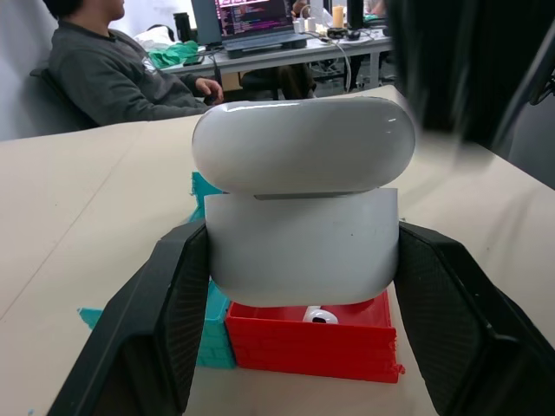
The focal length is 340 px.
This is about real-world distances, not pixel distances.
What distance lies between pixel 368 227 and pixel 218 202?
38 mm

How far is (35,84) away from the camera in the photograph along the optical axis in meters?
0.828

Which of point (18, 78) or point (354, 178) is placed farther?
point (18, 78)

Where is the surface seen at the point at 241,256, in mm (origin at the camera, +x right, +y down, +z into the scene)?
(-9, 11, 87)

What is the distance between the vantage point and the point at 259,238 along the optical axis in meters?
0.086

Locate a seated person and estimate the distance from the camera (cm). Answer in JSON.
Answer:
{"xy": [114, 74], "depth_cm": 80.7}

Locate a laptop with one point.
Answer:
[252, 21]

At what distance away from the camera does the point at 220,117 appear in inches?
3.05

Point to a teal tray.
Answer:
(208, 321)

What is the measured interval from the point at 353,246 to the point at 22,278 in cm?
28.0

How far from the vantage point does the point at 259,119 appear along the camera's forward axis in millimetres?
76

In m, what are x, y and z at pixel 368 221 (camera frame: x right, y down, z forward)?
(0.023, 0.002, 0.084)

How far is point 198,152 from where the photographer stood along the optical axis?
0.261ft

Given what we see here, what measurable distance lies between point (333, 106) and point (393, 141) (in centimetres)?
1.5

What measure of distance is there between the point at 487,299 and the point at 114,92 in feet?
2.956

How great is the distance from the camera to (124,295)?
6.5 cm

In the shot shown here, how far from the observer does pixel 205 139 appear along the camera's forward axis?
0.254 ft

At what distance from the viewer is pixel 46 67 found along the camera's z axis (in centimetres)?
83.6

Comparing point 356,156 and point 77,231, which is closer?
point 356,156

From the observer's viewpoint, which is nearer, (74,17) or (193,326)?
(193,326)
